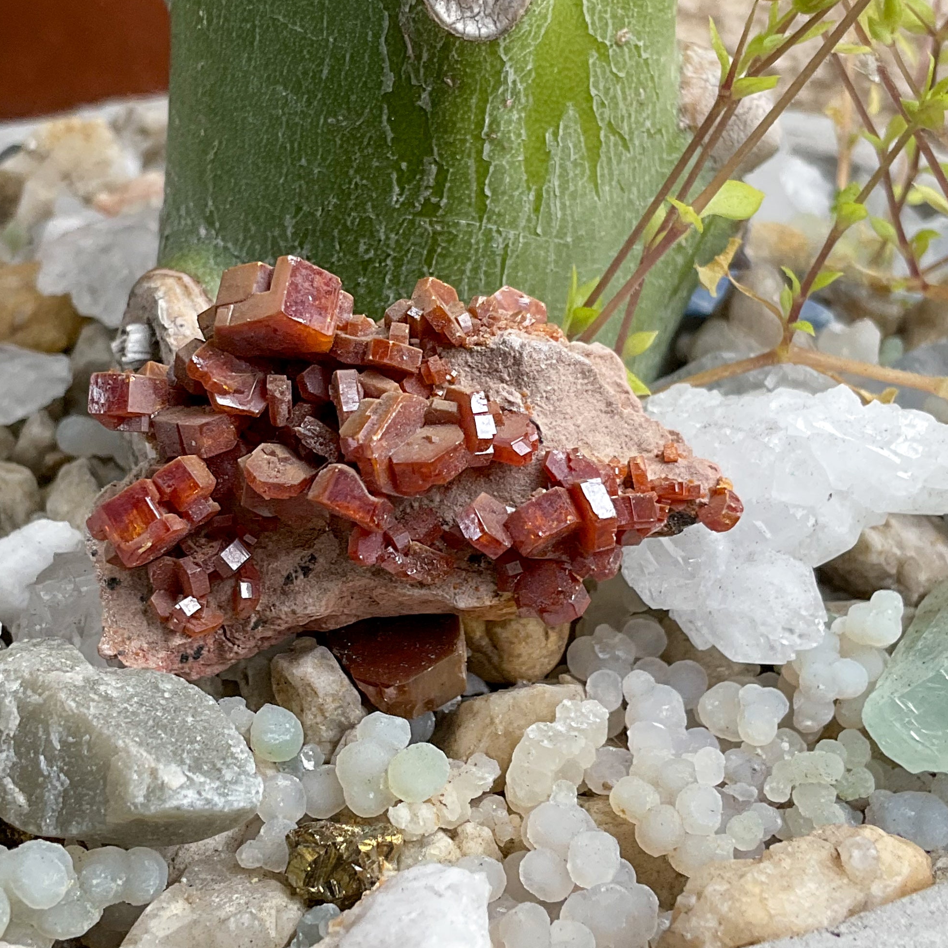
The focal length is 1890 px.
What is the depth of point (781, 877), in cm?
14.6
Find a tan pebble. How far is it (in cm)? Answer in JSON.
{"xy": [788, 893], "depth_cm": 14.5}
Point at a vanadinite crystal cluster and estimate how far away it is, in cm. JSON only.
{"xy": [381, 460], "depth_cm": 15.5}
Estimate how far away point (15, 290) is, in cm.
23.2
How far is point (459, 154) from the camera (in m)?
0.178
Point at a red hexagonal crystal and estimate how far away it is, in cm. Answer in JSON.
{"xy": [283, 313], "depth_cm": 15.5}
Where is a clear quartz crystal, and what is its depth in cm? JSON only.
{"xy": [795, 507], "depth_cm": 17.4}
